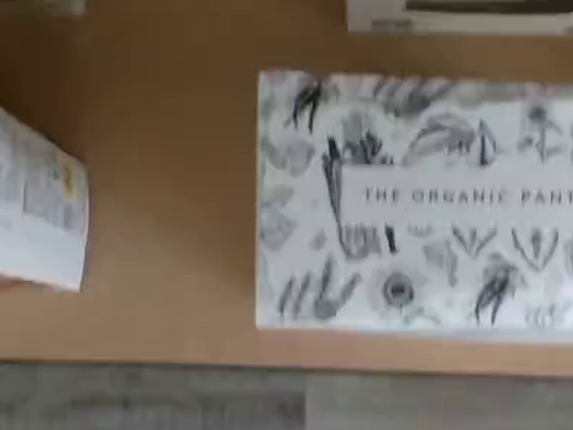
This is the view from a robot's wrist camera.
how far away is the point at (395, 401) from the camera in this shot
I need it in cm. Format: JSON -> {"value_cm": 46.1}
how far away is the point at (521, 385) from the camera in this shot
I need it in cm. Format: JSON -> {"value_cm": 45.8}
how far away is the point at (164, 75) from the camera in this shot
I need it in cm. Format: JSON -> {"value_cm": 41.4}
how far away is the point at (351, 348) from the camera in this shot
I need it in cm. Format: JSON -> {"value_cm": 39.3}
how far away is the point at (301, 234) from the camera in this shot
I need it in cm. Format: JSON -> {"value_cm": 21.7}
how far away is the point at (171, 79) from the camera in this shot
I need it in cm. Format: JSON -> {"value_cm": 41.3}
